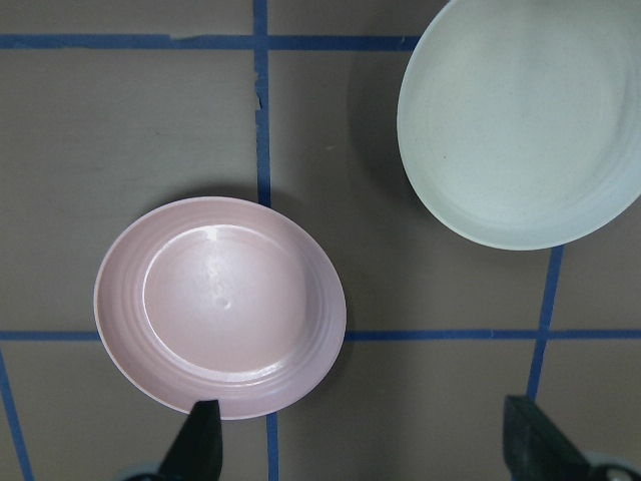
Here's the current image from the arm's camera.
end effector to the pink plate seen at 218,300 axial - 23.5 centimetres
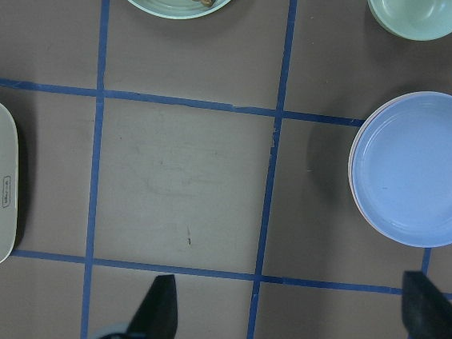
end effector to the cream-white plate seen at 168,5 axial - 34.4 centimetres
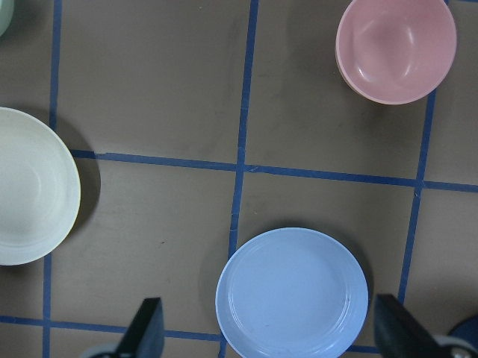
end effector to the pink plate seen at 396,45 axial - 29.5 centimetres
